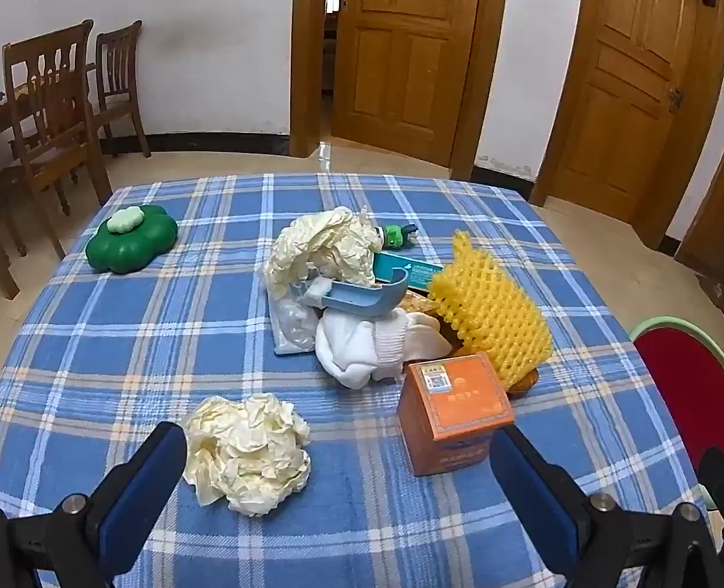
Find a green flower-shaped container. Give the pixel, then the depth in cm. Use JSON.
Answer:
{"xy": [129, 239], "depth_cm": 27.5}

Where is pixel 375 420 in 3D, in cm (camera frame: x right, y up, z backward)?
(0.8, -7.4, -20.4)

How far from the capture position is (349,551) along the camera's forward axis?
0.145 m

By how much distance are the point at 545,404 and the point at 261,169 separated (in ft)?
5.935

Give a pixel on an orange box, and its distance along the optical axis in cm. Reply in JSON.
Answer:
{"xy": [454, 411], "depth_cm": 15.7}

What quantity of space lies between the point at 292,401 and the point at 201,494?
81 mm

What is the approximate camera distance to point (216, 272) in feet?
0.948

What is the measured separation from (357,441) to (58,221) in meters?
1.984

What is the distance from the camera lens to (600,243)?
1.612 metres

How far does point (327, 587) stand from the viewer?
0.427 ft

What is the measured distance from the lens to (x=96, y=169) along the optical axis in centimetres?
119.8

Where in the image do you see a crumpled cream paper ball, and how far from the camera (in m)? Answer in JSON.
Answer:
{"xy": [246, 454], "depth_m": 0.141}

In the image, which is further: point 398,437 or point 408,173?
point 408,173

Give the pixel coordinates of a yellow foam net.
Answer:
(492, 315)

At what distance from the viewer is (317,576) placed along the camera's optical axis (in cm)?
13.4

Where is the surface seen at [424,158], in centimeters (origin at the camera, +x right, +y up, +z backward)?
(36.9, 80.1, -200.9)

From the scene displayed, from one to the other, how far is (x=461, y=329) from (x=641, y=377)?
204 mm

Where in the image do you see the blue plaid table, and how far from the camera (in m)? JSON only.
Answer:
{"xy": [285, 580], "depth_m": 0.130}

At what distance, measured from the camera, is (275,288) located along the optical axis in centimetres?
22.3

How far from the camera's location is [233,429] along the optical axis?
0.472 feet

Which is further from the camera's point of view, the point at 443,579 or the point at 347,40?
the point at 347,40

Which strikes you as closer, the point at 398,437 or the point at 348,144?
the point at 398,437
